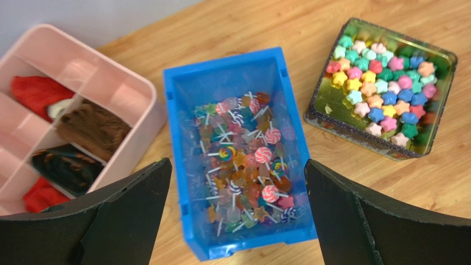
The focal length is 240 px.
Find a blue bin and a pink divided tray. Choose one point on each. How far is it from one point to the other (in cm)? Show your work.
Blue bin: pixel (201, 83), depth ≈ 32.7 cm
Pink divided tray: pixel (46, 54), depth ≈ 38.0 cm
Offset across the image ≈ 26.5 cm
Depth offset = 38.0 − 32.7 = 5.3 cm
Total distance = √(offset across the image² + depth offset²) = √(26.5² + 5.3²) = 27.0 cm
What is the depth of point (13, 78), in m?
0.36
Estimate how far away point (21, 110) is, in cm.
38.8
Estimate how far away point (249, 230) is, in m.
0.33
